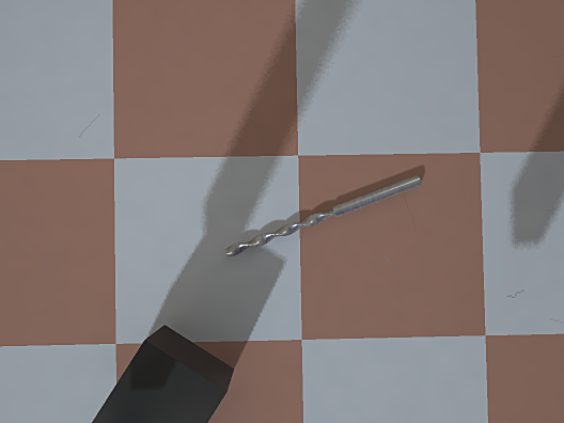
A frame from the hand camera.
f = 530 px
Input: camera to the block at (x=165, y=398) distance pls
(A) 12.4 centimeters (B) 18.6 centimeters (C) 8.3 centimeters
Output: (A) 12.4 centimeters
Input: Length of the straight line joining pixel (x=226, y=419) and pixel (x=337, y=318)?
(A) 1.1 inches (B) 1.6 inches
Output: (B) 1.6 inches
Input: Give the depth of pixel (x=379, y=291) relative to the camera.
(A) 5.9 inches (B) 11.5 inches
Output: (A) 5.9 inches
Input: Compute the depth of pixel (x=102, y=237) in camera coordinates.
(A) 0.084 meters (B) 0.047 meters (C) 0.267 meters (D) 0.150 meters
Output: (D) 0.150 meters
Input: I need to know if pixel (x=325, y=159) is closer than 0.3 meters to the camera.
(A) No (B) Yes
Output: (B) Yes
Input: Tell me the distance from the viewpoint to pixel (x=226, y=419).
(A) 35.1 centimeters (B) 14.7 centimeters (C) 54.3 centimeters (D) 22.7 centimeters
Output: (B) 14.7 centimeters
